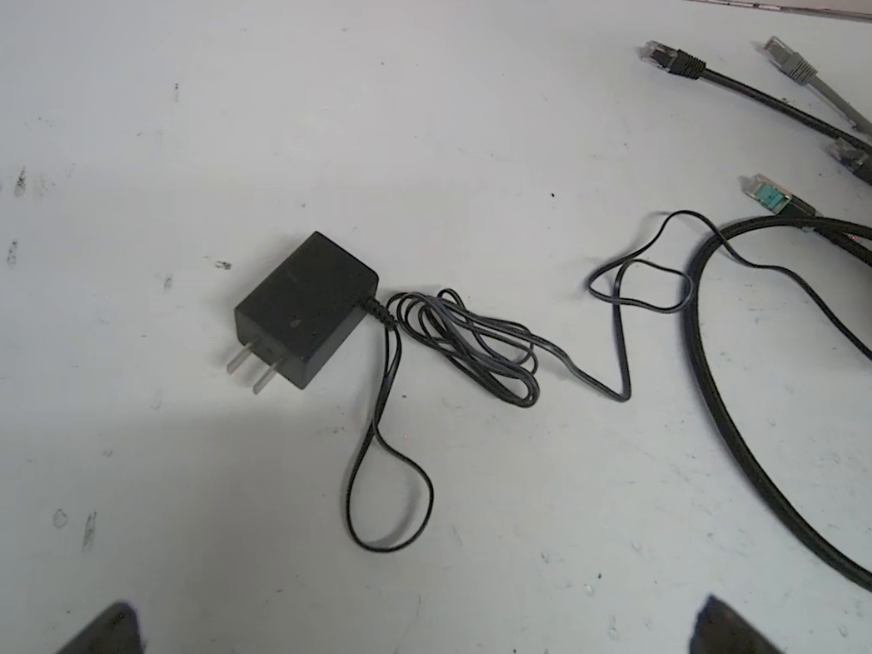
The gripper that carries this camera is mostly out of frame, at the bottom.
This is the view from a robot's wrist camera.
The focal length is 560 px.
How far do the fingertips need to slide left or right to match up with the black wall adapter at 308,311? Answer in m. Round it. left: 0.04 metres
